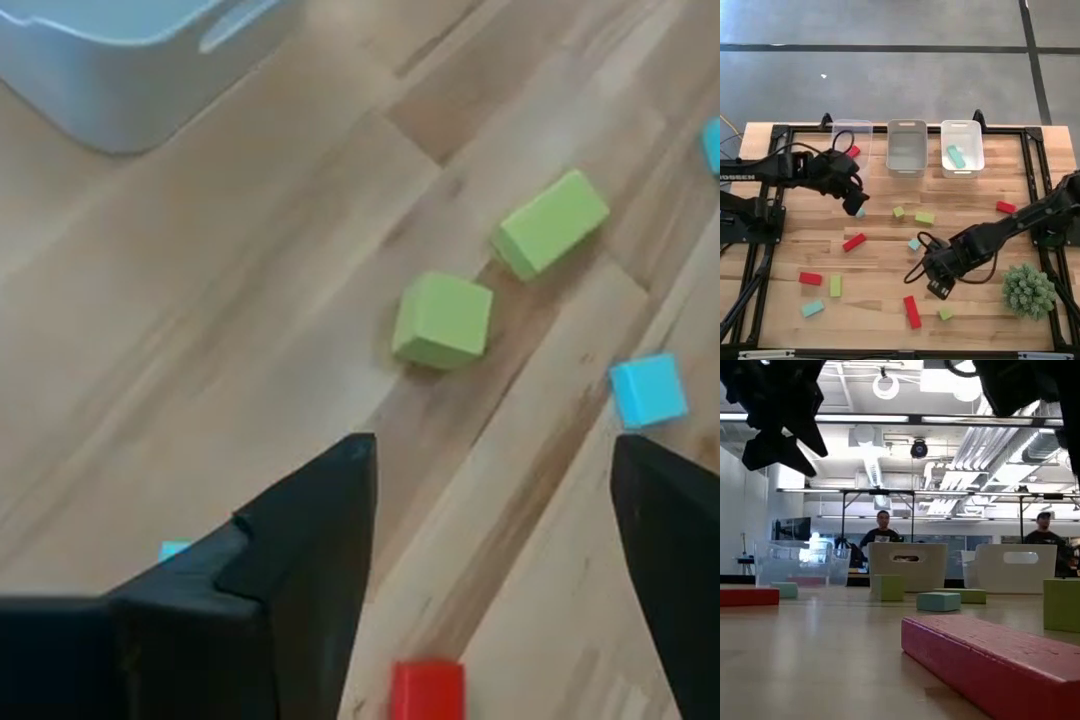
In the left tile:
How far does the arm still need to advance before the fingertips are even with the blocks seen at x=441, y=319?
16 centimeters
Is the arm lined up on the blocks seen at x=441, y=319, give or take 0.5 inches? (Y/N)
N
